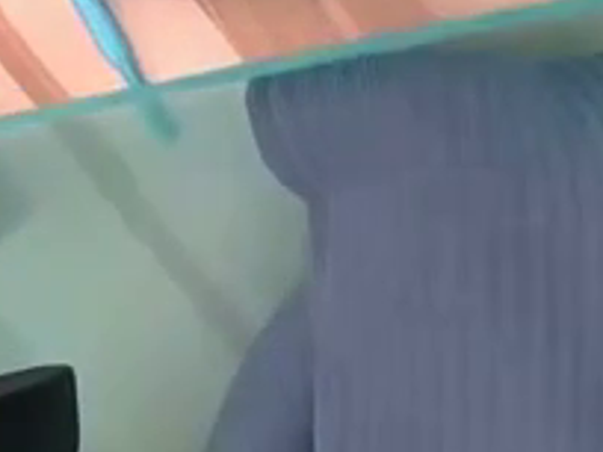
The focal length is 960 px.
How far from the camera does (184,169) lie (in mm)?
212

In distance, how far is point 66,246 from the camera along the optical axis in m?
0.22

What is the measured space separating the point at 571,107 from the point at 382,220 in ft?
0.12

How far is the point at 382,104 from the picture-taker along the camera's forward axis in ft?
0.51

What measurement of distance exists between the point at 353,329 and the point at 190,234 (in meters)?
0.06

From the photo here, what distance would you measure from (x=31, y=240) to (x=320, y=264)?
0.09m

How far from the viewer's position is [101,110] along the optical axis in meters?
0.21

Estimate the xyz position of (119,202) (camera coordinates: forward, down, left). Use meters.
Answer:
(0.217, -0.005, 0.041)

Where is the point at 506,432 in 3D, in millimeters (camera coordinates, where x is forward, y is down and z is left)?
(176, 38, -38)

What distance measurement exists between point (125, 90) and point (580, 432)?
117 millimetres

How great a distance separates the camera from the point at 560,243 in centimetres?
16.4

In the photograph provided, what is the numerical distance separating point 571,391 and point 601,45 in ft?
0.22

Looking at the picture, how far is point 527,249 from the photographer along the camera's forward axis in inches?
6.46

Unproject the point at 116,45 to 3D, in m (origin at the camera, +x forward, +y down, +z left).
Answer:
(0.206, -0.038, 0.040)

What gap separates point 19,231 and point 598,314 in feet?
0.43

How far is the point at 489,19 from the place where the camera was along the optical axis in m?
0.19

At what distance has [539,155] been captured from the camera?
15.9cm

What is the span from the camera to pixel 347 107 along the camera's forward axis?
0.512ft
